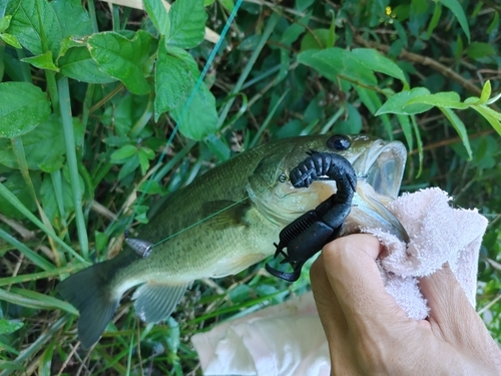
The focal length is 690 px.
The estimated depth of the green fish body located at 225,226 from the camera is four hundred seventy-three millimetres.
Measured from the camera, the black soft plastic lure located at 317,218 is three hundred eighty millimetres away.
